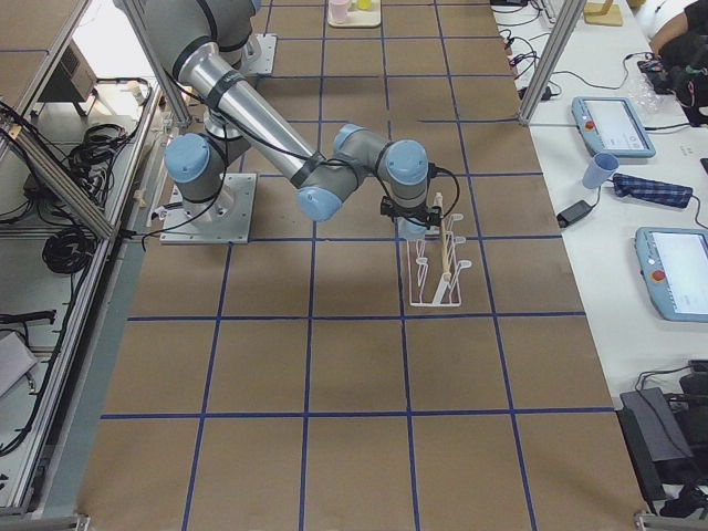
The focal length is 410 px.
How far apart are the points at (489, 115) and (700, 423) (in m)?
1.052
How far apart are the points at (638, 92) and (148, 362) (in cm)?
192.9
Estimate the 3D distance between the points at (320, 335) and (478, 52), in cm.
130.6
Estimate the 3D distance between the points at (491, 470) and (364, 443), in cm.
28.0
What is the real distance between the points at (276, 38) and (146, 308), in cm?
118.6
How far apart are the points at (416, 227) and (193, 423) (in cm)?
70.1
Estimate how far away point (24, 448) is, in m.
1.505
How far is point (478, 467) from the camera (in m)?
0.888
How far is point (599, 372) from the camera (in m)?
0.991
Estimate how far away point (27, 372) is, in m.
1.614
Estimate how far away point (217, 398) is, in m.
0.964
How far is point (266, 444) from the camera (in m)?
0.915
